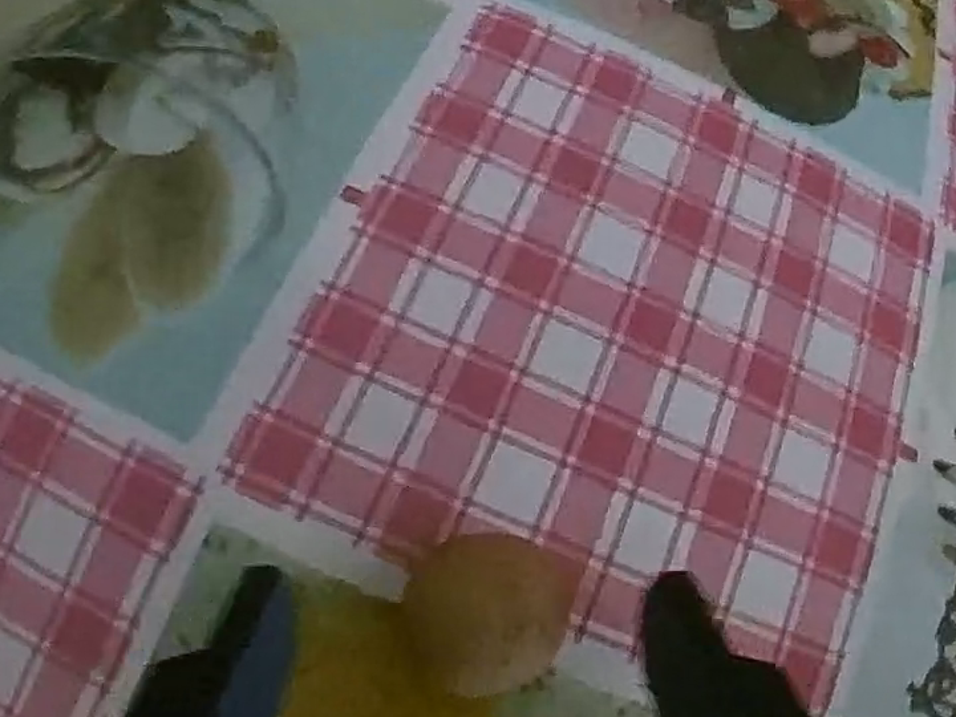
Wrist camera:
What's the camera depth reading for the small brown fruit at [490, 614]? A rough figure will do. 11cm
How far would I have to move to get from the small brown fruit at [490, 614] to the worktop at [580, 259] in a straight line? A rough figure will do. 7cm
